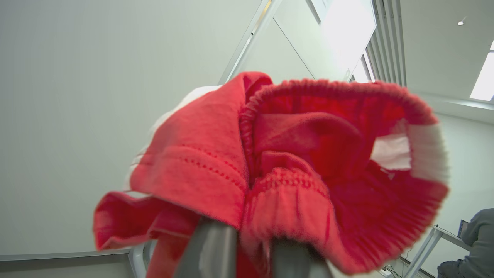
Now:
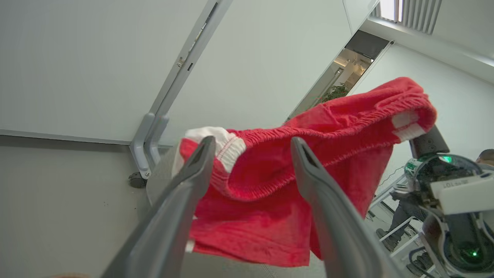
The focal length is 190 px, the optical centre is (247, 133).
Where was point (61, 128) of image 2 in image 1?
[61, 245]
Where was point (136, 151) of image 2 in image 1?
[135, 260]
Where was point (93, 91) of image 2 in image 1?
[97, 204]
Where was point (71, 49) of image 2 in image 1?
[81, 169]
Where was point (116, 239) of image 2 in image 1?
out of view
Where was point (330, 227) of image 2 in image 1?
on the gripper
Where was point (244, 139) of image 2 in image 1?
moved
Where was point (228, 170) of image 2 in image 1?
moved
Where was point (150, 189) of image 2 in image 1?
out of view
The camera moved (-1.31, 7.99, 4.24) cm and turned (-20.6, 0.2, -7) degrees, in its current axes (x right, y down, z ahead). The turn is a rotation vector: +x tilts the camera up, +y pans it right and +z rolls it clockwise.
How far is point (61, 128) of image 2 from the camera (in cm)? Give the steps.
Same point in image 1: (61, 245)
Lens distortion: too large to triangulate
Depth by eye: about 60.0 cm
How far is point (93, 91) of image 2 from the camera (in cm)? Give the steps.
Same point in image 1: (97, 204)
Lens distortion: too large to triangulate
Depth by eye: about 59.5 cm
